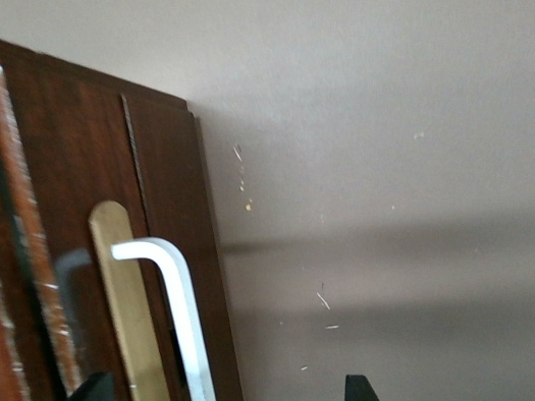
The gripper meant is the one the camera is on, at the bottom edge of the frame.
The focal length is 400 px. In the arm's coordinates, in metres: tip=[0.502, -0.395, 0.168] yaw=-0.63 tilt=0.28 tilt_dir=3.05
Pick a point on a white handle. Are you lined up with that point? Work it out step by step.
White handle: at (155, 249)
Where the gripper would land: (292, 261)
Offset right in the image: about -0.039 m
Offset up in the image: about 0.051 m
Image right, in the arm's axes = (cos(yaw), sin(yaw)) = (cos(-0.63), sin(-0.63)) = (0.808, -0.589)
Image up, in the arm's axes = (-sin(yaw), cos(yaw)) = (0.589, 0.808)
Move = offset right * image right + offset up * image up = -0.039 * (0.808, -0.589) + 0.051 * (0.589, 0.808) = (-0.001, 0.064) m
Goal = tip + move = (0.502, -0.395) + (-0.001, 0.064) = (0.501, -0.331) m
Distance to move = sqrt((-0.001)^2 + 0.064^2) = 0.064 m
Lined up (within 0.02 m)? 0.064 >= 0.02, so no
